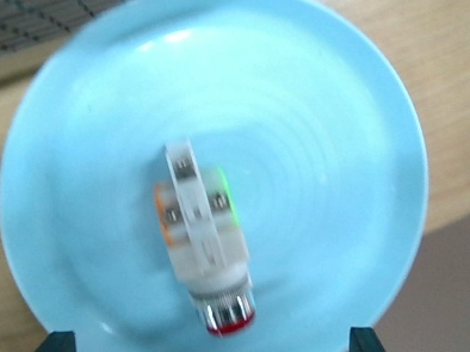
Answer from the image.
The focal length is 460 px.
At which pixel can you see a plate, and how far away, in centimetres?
[325, 102], 21.8 cm

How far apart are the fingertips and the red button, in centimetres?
4.3

